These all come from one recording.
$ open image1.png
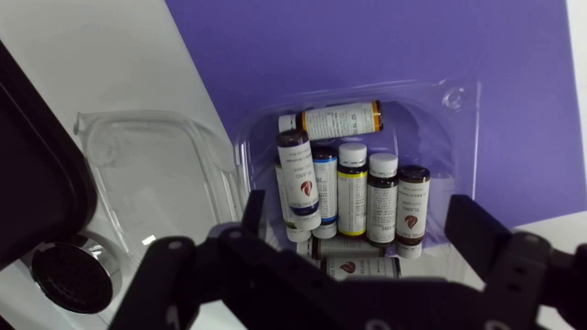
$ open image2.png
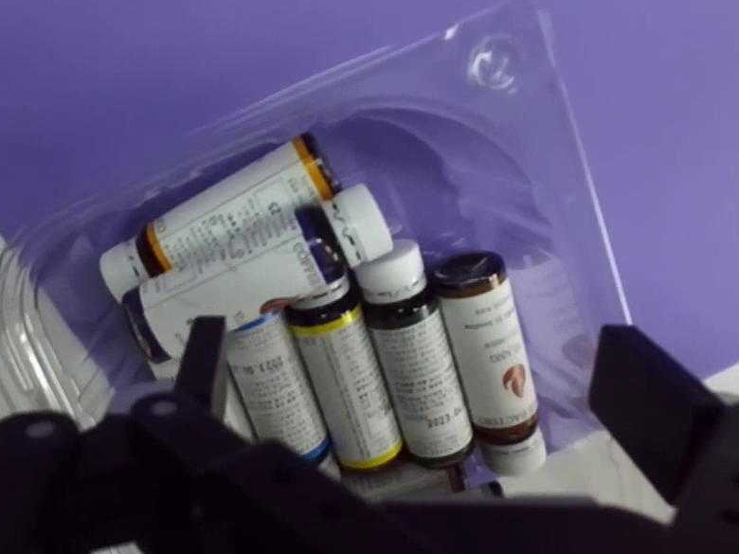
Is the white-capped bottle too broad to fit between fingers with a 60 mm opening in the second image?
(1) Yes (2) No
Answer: 2
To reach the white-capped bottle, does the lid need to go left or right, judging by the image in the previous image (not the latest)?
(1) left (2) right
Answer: 2
